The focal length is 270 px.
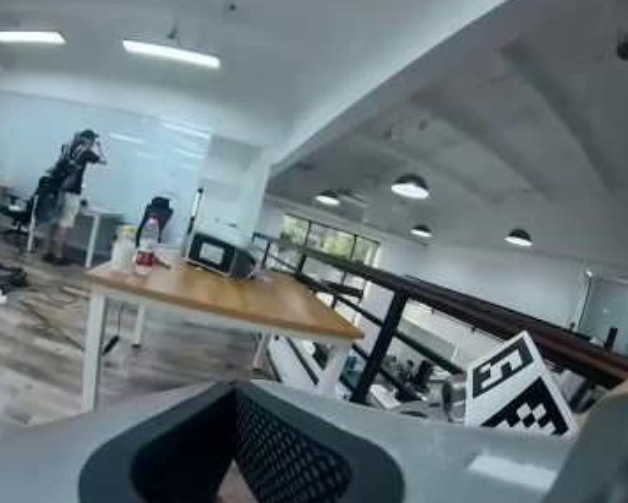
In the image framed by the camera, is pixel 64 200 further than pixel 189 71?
No

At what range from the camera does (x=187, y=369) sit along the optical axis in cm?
158.1

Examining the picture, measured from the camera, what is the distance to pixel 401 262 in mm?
8712

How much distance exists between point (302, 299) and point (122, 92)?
178.31 inches

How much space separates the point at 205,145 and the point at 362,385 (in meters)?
4.047

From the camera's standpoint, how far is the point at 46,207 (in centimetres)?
202.6

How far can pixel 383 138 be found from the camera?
5219 mm

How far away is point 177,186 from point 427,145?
15.348ft

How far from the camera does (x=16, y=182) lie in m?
2.533

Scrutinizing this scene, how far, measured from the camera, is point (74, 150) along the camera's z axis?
7.017 feet

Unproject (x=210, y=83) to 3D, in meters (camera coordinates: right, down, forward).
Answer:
(-1.552, -2.796, 3.702)

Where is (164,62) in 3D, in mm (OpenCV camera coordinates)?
(-2267, -3192, 3355)

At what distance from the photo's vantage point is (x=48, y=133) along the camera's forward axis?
2.733 meters

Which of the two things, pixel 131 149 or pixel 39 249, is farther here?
pixel 131 149

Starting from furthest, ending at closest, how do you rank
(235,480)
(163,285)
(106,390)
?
(106,390) → (235,480) → (163,285)

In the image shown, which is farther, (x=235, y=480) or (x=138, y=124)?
(x=138, y=124)

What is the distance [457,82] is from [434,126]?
3.580 feet

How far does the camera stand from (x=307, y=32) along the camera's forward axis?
295.6 centimetres

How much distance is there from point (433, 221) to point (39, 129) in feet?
31.591

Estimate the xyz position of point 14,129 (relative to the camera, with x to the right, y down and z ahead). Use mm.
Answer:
(-4875, -2162, 2426)

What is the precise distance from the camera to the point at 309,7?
255.8 centimetres

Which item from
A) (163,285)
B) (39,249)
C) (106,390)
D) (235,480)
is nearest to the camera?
(163,285)

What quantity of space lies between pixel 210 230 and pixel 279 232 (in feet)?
20.140
